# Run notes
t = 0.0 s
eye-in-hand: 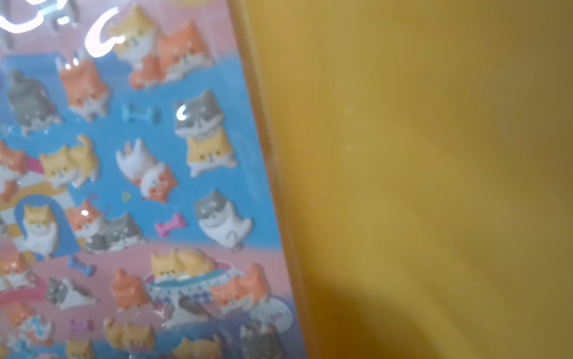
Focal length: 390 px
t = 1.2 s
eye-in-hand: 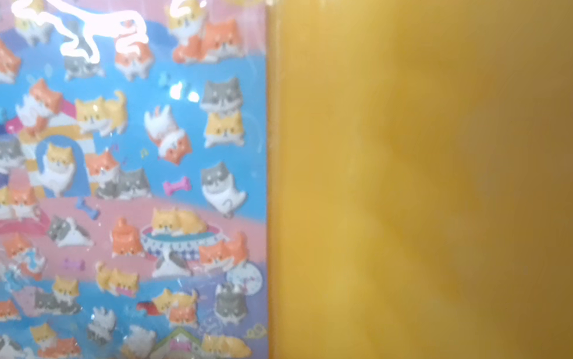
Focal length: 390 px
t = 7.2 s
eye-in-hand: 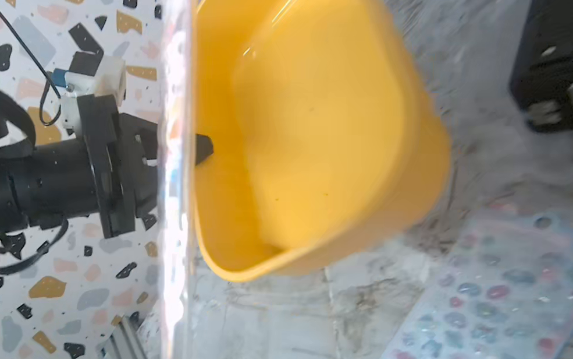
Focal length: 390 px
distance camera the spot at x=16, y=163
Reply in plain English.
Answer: From where the picture was taken, the spot at x=16, y=163 is about 0.224m away.
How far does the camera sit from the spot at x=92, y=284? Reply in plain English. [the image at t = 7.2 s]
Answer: Seen from the camera, the spot at x=92, y=284 lies at a depth of 0.644m.
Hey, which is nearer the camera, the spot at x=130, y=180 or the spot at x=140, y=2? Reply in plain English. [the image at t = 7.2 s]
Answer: Checking the spot at x=130, y=180 against the spot at x=140, y=2, the one with less depth is the spot at x=130, y=180.
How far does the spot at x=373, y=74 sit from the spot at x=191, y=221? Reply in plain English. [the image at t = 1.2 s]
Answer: Going straight from the spot at x=191, y=221 to the spot at x=373, y=74 covers 0.054m.
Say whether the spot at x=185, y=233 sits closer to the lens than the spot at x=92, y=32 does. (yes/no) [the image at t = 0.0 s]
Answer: No.
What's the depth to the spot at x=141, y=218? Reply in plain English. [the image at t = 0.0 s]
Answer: The spot at x=141, y=218 is at a depth of 0.091m.
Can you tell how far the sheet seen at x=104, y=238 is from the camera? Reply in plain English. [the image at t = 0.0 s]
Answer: The estimated depth of the sheet seen at x=104, y=238 from the camera is 0.090m.
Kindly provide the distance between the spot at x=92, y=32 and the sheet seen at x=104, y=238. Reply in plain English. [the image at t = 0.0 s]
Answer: The spot at x=92, y=32 and the sheet seen at x=104, y=238 sit about 0.046m from each other.
